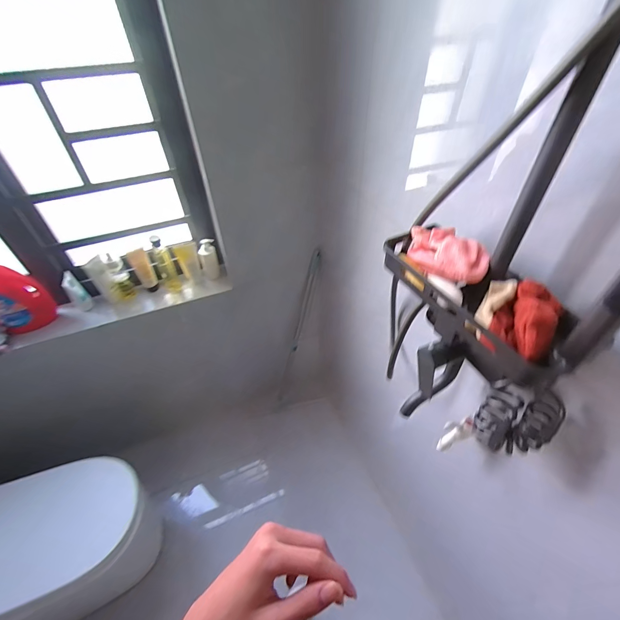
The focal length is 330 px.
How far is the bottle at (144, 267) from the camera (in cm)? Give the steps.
Edge pixels: (133, 250), (154, 292)
Real size ≈ 16.2 cm
Size in the image = √((154 − 133)² + (292 − 250)²) = 47 px
Distance from the camera = focal length × real size / size in the image = 330 × 16.2 / 47 = 113.7 cm
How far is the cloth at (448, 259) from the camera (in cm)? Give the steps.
Edge pixels: (410, 242), (489, 268)
Real size ≈ 11.9 cm
Size in the image = √((489 − 410)² + (268 − 242)²) = 83 px
Distance from the camera = focal length × real size / size in the image = 330 × 11.9 / 83 = 47.3 cm
